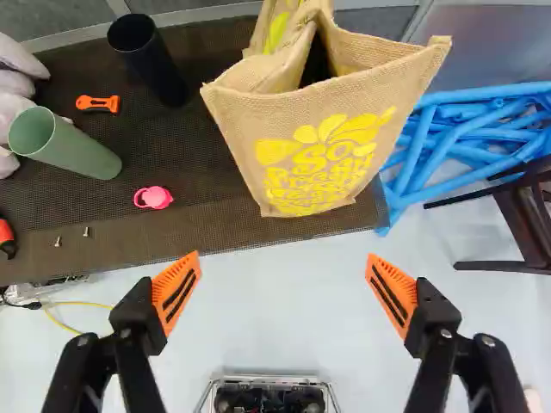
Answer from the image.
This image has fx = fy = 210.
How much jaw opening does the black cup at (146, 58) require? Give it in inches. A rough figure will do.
About 3 in, judging by the image.
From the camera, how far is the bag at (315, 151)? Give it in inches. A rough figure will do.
Estimated at 9 in.
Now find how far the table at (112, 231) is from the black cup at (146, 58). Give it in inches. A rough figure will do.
Somewhere around 14 in.
